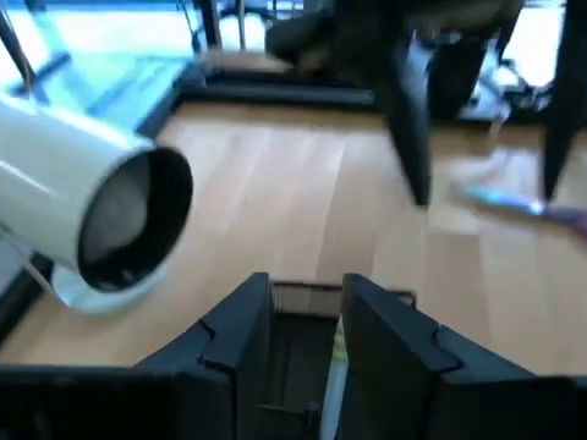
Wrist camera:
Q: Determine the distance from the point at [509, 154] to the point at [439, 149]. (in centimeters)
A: about 7.4 centimeters
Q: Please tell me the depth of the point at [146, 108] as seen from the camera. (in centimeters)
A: about 53.5 centimeters
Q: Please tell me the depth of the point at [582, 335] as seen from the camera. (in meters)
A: about 0.311 meters
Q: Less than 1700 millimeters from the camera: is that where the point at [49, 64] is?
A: no
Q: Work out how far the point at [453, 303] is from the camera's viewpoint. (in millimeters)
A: about 332 millimeters
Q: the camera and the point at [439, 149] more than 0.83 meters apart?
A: no
